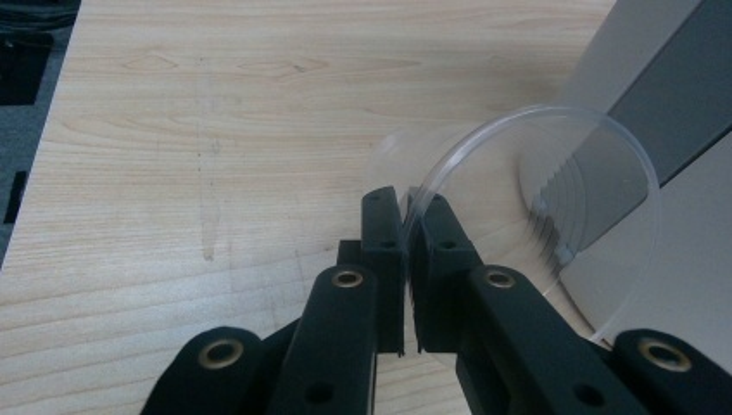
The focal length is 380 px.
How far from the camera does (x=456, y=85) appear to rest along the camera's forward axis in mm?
279

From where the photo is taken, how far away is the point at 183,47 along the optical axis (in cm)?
25.3

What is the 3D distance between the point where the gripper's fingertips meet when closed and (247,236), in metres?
0.094

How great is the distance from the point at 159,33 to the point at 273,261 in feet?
0.638

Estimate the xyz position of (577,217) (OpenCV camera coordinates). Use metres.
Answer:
(0.099, 0.004, 0.175)

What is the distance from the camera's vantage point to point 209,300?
0.525 feet

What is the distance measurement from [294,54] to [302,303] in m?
0.184

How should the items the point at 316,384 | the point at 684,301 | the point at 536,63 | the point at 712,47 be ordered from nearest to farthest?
the point at 316,384
the point at 712,47
the point at 684,301
the point at 536,63

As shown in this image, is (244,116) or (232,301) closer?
(232,301)

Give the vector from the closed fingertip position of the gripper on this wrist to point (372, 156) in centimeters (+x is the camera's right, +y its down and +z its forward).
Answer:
(-0.6, -3.8, 10.9)

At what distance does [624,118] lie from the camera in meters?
0.142

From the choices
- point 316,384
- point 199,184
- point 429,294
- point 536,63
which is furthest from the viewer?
point 536,63

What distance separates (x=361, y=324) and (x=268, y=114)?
194 millimetres

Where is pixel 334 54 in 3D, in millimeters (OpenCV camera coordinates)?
(-24, -113, 275)

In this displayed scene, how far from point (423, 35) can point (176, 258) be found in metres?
0.257

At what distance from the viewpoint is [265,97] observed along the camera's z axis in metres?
0.237

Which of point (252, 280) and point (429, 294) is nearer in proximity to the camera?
point (429, 294)

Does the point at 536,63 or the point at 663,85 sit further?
the point at 536,63

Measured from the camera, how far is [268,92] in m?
0.240

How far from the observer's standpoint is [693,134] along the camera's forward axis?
12.1cm

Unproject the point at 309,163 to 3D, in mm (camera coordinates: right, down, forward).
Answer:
(-32, -25, 212)

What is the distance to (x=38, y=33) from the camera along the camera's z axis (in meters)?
1.093

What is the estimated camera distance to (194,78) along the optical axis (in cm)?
23.7

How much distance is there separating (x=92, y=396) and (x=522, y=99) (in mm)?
302

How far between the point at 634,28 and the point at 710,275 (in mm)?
97

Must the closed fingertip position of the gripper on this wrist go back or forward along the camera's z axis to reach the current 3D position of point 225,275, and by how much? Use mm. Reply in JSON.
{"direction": "forward", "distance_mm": 54}

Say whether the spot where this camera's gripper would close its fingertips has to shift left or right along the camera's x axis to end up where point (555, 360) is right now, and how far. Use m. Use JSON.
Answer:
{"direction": "right", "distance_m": 0.017}
